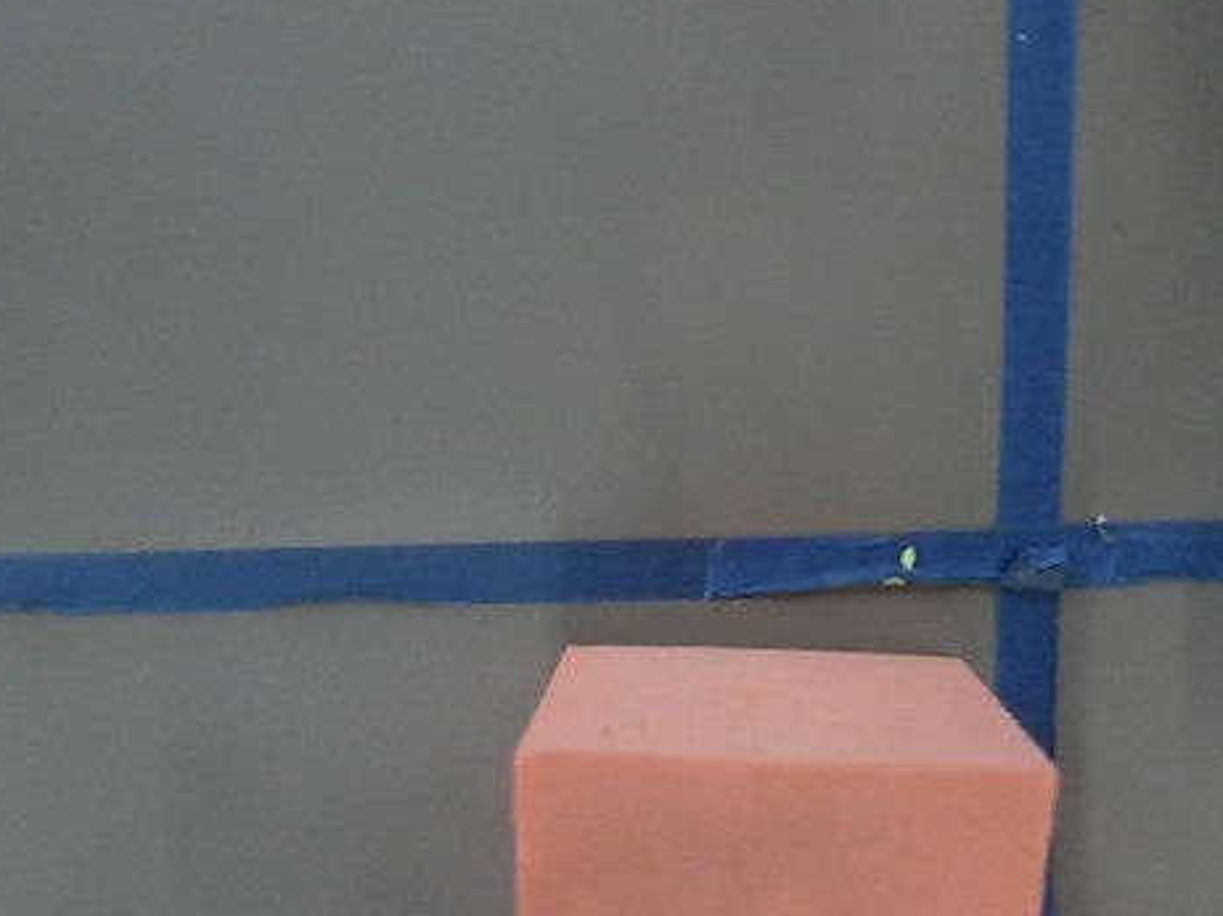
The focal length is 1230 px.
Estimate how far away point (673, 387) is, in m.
0.19
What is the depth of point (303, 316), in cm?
19.5
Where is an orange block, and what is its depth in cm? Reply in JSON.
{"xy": [784, 845], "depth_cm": 13.8}
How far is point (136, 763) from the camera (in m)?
0.20
